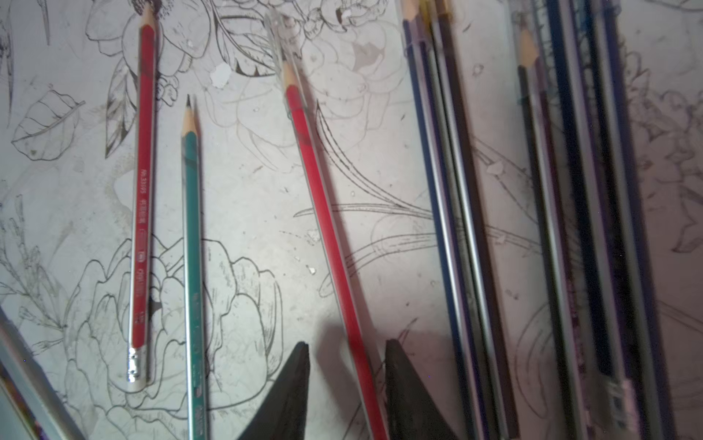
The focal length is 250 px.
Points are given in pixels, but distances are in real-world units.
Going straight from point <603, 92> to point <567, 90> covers 10 millimeters.
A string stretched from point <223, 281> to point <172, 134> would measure 75 millimeters.
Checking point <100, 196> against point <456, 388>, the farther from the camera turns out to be point <100, 196>.
